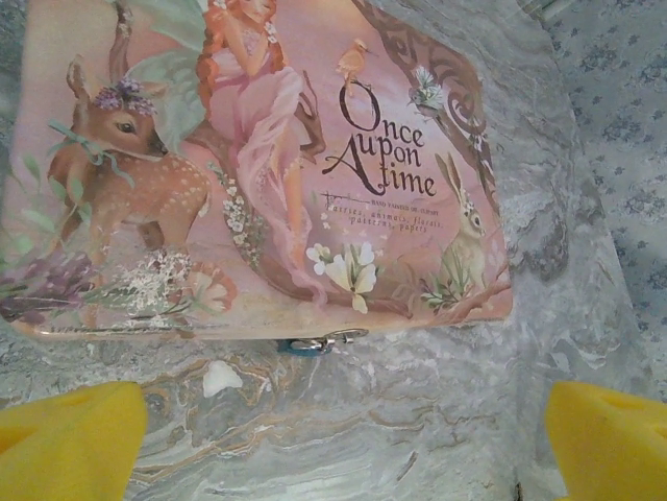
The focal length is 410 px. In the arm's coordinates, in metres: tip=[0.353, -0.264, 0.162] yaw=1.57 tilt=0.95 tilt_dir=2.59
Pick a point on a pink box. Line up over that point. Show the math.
Pink box: pixel (270, 158)
Where the gripper would land: (175, 395)
Offset right in the image ≈ 0.003 m
Offset up in the image ≈ 0.093 m
Image right, in the arm's axes = (cos(yaw), sin(yaw)) = (cos(1.57), sin(1.57)) = (0.001, 1.000)
Image up, in the arm's axes = (-sin(yaw), cos(yaw)) = (-1.000, 0.001)
Move = offset right · image right + offset up · image up = 0.003 · (0.001, 1.000) + 0.093 · (-1.000, 0.001) = (-0.093, 0.003) m
Goal = tip + move = (0.353, -0.264) + (-0.093, 0.003) = (0.260, -0.261) m
Distance to move = √((-0.093)² + 0.003²) = 0.093 m
Lined up before the move (within 0.02 m)? 0.093 ≥ 0.02, so no
